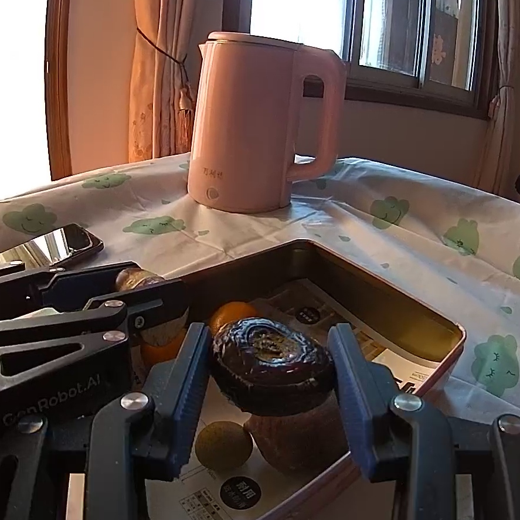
Operator: If the small brown round fruit at (x=225, y=445) and the pink kettle were each laid flat in a case, which would need the shorter case, the pink kettle or the small brown round fruit at (x=225, y=445)?
Options: the small brown round fruit | the pink kettle
Robot: the small brown round fruit
Operator: If I'm setting the pink kettle down, will it need more room than the small brown round fruit at (x=225, y=445)?
Options: yes | no
Robot: yes
